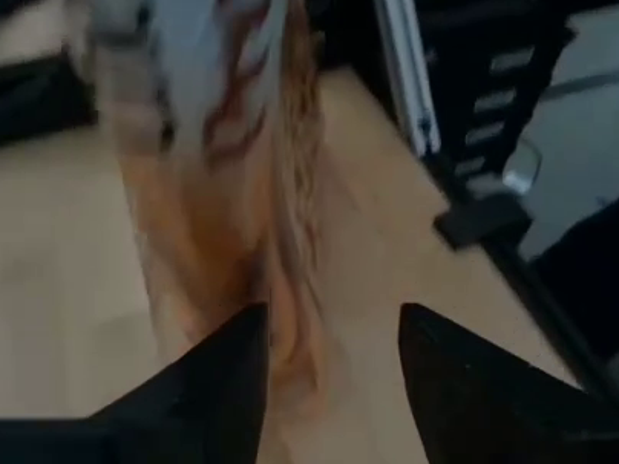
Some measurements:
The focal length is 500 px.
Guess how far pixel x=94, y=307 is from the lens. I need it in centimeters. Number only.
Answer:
26.8
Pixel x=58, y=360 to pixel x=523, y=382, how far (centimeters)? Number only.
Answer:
24.4
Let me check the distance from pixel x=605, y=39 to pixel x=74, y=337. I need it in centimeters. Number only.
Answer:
215.9
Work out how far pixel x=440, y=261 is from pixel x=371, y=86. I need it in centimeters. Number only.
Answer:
15.7
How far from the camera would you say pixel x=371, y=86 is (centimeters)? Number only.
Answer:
37.8
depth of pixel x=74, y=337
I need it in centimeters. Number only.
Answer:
25.7
